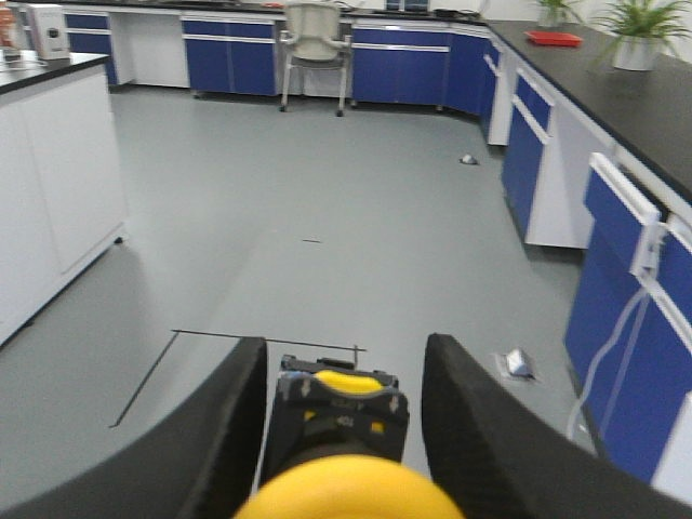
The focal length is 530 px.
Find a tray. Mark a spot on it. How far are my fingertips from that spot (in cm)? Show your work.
Where the fingertips would meet: at (344, 376), depth ~ 12.0 cm
Tray: at (539, 37), depth ~ 293.2 cm
Forward = object depth - fingertip depth = 293.2 - 12.0 = 281.2 cm
Right of the fingertips ~ 106.2 cm
Down from the fingertips ~ -115.5 cm
Straight-line distance = sqrt(forward**2 + right**2 + down**2) = sqrt(281.2**2 + 106.2**2 + (-115.5)**2) = 322.0 cm
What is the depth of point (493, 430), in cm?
8.0
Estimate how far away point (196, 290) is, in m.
2.018
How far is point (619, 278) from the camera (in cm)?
128.7
